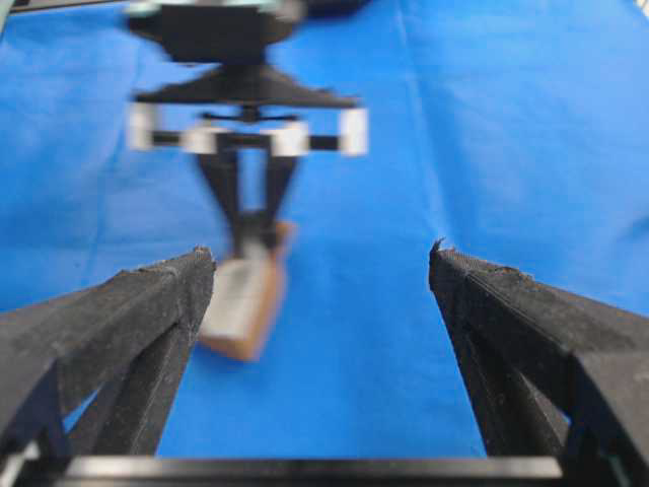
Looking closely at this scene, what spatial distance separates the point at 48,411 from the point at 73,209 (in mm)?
460

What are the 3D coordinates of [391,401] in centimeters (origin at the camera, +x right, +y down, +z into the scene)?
(4.8, 9.8, 39.1)

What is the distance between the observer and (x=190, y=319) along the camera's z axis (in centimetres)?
14.9

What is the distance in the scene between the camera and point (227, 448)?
0.384m

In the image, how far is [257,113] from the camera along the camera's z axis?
0.365 metres

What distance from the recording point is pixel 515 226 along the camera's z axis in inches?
18.26

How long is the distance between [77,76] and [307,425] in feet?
1.428

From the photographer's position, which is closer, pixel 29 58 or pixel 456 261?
pixel 456 261

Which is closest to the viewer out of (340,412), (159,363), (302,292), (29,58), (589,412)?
(589,412)

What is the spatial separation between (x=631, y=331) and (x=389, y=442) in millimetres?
296

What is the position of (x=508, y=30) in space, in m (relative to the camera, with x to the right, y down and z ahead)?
(0.186, -0.199, 0.614)

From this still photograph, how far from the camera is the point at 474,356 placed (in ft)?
0.449

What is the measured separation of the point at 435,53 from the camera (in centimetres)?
60.1

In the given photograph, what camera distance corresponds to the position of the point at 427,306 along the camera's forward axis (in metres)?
0.430

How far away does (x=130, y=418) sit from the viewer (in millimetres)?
128

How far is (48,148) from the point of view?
57.1 centimetres

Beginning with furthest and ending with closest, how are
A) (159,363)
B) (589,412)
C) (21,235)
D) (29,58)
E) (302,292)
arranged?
(29,58)
(21,235)
(302,292)
(159,363)
(589,412)

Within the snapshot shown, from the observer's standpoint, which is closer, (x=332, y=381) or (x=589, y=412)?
(x=589, y=412)

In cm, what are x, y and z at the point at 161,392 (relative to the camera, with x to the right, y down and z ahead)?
(-3.1, 3.2, 13.4)

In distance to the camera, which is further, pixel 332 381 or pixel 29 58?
pixel 29 58

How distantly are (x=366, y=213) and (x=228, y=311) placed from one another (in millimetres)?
145

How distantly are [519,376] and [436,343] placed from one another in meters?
0.287

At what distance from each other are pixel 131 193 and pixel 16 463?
0.459 meters
